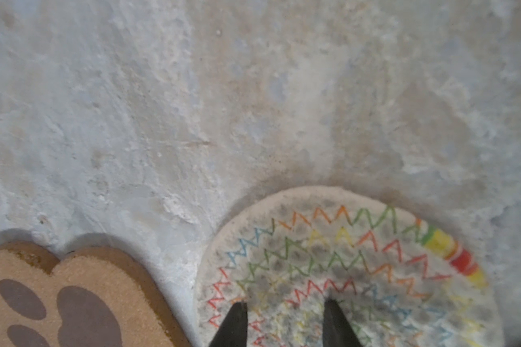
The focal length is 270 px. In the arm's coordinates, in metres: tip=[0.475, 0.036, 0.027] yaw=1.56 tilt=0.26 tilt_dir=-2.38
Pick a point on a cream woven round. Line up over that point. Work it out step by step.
Cream woven round: pixel (350, 279)
Where the gripper would land: (284, 304)
Gap right in the image ~ 0.022 m
Gap up in the image ~ 0.014 m
Image right, in the arm's axes = (cos(yaw), sin(yaw)) = (cos(1.56), sin(1.56)) = (0.011, 1.000)
Image up, in the arm's axes = (-sin(yaw), cos(yaw)) = (-1.000, 0.011)
Move = gap right * image right + gap up * image up = 0.022 * (0.011, 1.000) + 0.014 * (-1.000, 0.011) = (-0.014, 0.022) m
Goal = tip + move = (0.475, 0.036) + (-0.014, 0.022) = (0.461, 0.058) m
Length of the move = sqrt((-0.014)**2 + 0.022**2) = 0.026 m
Already lined up (within 0.02 m)? 0.026 >= 0.02, so no
